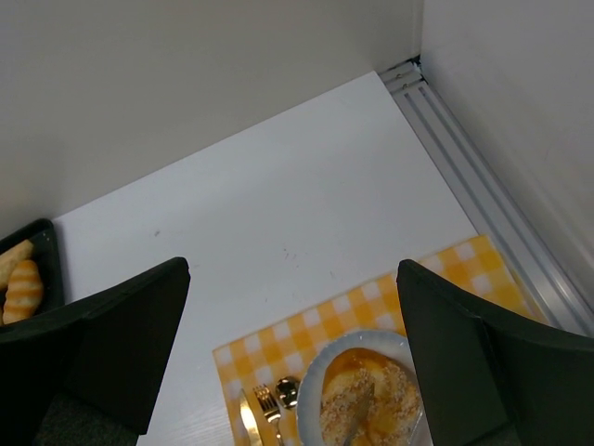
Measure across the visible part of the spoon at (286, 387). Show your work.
True size ≈ 4.3 cm
Edges: (284, 407), (288, 376)
Apparent size = √((288 - 284)² + (407 - 376)²) = 31 px
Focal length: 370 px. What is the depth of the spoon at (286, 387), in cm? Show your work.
Depth = focal length · true size / apparent size = 370 · 4.3 / 31 = 51.3 cm
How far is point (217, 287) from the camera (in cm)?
62.8
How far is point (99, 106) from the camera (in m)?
0.579
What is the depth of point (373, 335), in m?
0.499
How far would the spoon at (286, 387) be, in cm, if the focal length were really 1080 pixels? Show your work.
Depth = focal length · true size / apparent size = 1080 · 4.3 / 31 = 149.8 cm
